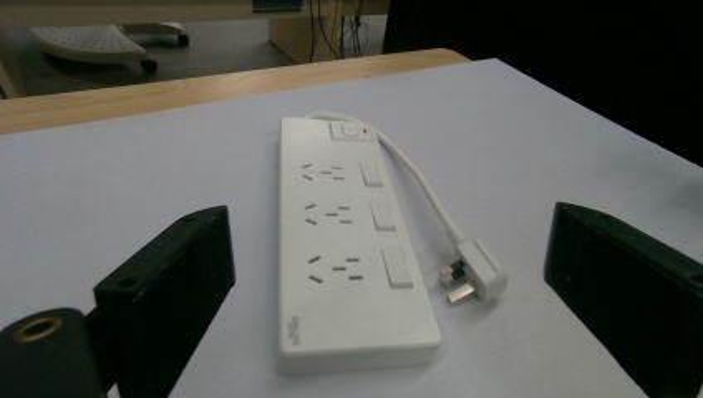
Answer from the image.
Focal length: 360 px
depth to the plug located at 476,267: 0.221 m.
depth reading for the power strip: 0.189 m.
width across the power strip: 0.083 m.
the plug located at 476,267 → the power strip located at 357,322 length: 0.084 m.
